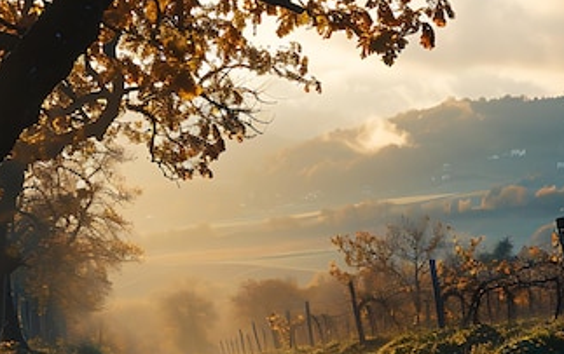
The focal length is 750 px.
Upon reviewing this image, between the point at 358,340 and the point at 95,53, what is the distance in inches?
942

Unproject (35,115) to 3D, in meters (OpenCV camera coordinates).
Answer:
(-2.88, -0.70, 9.01)

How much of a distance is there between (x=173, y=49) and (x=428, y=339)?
16016 millimetres

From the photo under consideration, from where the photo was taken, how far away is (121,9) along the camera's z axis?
37.7 ft

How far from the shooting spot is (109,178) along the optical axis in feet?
125

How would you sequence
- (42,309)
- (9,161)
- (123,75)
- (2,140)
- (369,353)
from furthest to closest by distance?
1. (42,309)
2. (369,353)
3. (9,161)
4. (123,75)
5. (2,140)

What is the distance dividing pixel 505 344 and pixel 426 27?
36.4ft

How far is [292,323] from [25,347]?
41014 mm

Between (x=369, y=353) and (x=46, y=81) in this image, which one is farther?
(x=369, y=353)

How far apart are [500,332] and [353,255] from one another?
3725 cm

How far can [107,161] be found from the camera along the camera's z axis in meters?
38.9

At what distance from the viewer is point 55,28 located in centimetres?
864

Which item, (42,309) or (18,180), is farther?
(42,309)

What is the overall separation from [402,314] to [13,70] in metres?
41.3

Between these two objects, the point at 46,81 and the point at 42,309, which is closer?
the point at 46,81

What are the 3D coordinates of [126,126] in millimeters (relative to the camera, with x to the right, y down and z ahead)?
(-4029, -1291, 19878)

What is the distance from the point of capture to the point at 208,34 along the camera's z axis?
15138 mm

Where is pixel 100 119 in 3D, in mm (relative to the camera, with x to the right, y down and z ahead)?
(-3814, -1191, 16129)

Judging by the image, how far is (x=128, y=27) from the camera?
12.1 m

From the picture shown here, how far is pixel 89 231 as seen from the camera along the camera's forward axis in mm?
43194

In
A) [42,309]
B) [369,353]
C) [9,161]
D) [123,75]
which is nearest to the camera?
[123,75]

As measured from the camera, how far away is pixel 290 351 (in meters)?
47.6

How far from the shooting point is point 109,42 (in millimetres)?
13141
